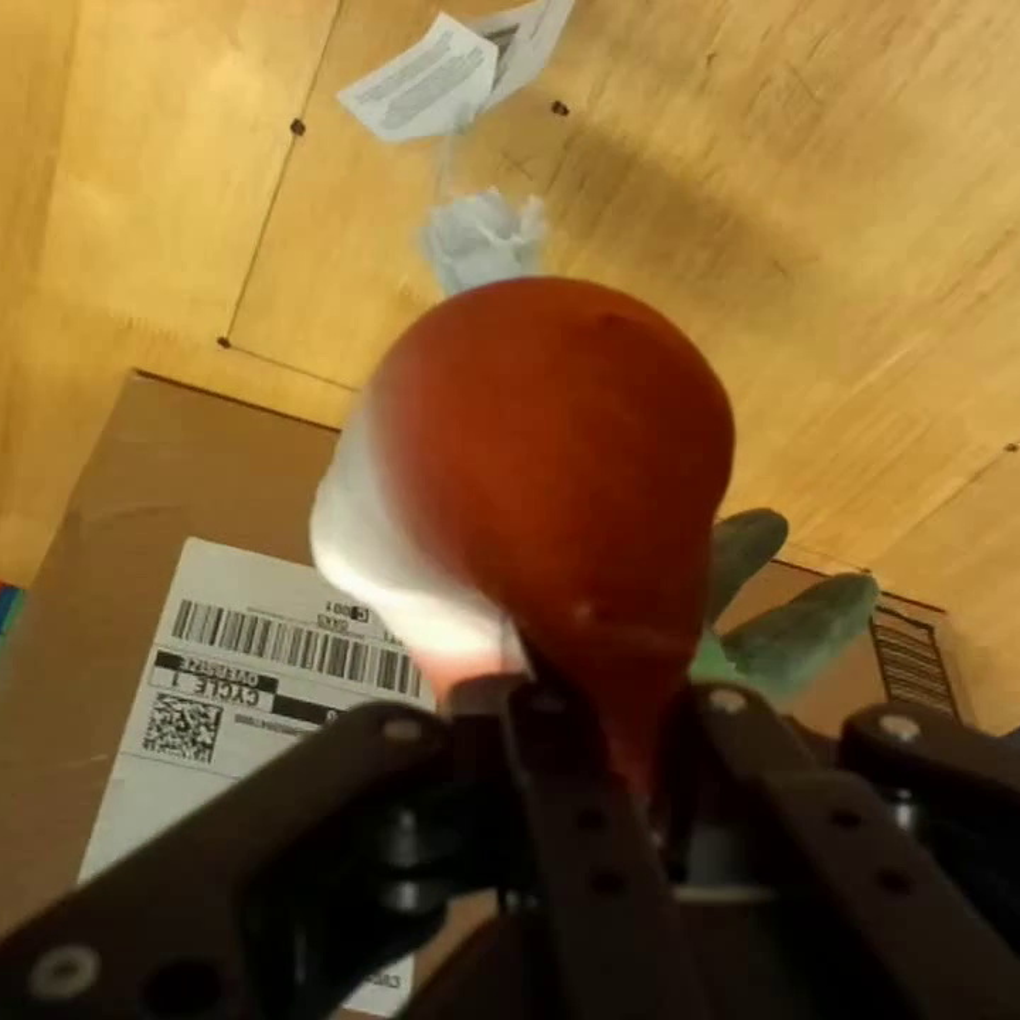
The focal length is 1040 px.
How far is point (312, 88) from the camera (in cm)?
34.5
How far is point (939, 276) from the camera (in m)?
0.366
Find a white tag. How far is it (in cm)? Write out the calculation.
Location: (420, 97)
Opposite edges: (401, 54), (458, 126)
Apparent span = √((458 - 401)² + (126 - 54)²) = 92 px
Real span ≈ 2.8 cm
Depth = focal length · real span / apparent span = 1040 · 2.8 / 92 = 31.7 cm
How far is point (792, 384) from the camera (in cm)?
41.0
